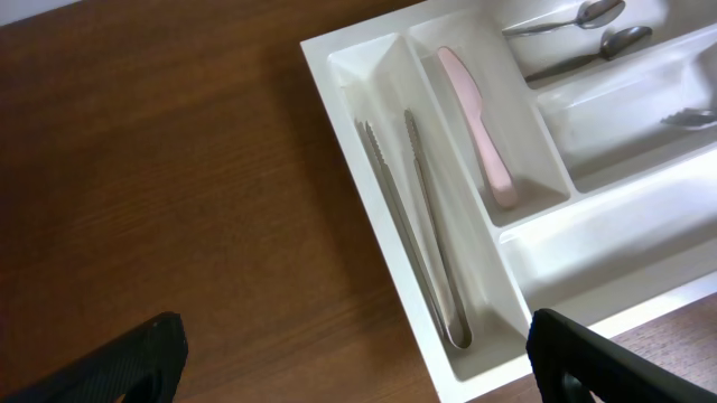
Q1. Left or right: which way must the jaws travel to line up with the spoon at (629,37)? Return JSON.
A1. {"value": "right"}

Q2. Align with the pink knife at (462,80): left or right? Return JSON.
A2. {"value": "right"}

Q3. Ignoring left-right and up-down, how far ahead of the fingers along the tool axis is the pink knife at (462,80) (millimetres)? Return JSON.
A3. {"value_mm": 317}

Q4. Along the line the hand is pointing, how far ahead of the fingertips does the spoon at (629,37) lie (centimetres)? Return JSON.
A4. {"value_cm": 34.3}

